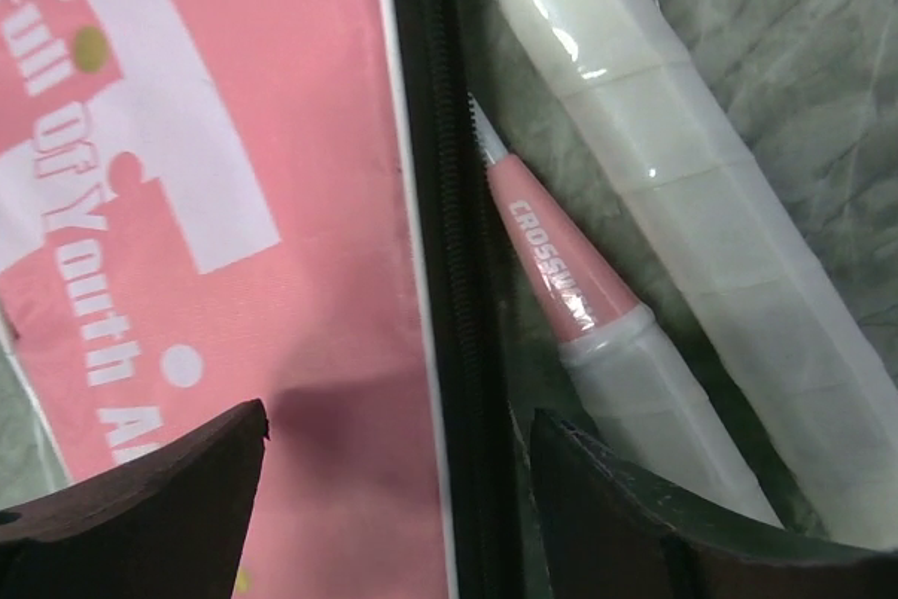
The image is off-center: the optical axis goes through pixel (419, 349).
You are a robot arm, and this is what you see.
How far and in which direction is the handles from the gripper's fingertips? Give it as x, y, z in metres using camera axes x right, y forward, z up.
[0.060, -0.033, 0.046]
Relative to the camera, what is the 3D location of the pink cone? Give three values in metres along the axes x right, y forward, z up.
[0.032, 0.131, 0.016]
